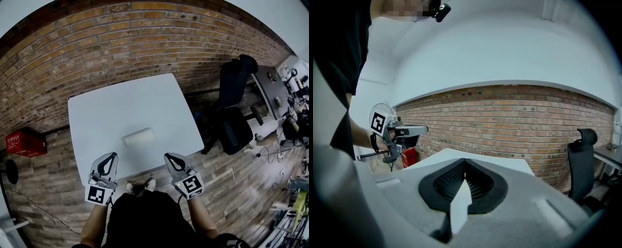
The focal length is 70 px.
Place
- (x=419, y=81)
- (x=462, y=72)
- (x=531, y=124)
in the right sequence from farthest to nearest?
(x=419, y=81), (x=462, y=72), (x=531, y=124)

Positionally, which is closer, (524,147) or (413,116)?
(524,147)

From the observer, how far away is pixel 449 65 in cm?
75.9

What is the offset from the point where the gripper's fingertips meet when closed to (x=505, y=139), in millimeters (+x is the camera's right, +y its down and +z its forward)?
(385, 105, 543)

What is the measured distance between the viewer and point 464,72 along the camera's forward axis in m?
0.681

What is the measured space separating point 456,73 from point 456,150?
0.863m

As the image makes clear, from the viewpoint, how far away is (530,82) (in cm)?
44.3

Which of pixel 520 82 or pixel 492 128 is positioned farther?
pixel 492 128

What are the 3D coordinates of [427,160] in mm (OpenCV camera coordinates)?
(-320, 299, 512)

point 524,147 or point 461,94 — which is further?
point 461,94

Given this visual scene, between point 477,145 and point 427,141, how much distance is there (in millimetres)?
825

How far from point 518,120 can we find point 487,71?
1.795ft

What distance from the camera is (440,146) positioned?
982mm

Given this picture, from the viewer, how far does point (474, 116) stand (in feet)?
2.562

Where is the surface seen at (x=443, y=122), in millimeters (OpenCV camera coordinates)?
(-321, -9, 965)

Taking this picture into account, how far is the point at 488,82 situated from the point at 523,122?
484mm

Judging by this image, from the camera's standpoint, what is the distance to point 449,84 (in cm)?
75.6

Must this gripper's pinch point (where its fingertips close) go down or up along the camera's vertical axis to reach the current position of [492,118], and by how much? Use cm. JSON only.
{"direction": "up", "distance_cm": 10.8}

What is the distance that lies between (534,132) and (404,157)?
1.861 meters

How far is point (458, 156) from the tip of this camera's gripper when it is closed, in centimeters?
60.3

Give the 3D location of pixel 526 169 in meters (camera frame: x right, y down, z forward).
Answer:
(0.471, 0.360, 0.429)

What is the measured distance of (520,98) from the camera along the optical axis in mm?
588

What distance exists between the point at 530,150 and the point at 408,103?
2285 mm

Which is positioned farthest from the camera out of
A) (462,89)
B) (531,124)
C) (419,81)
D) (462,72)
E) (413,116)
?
(413,116)

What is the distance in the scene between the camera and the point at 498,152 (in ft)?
2.214

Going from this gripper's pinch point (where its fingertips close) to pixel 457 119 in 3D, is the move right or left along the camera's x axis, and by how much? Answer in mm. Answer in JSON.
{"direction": "left", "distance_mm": 110}

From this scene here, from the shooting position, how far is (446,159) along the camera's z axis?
0.577 m
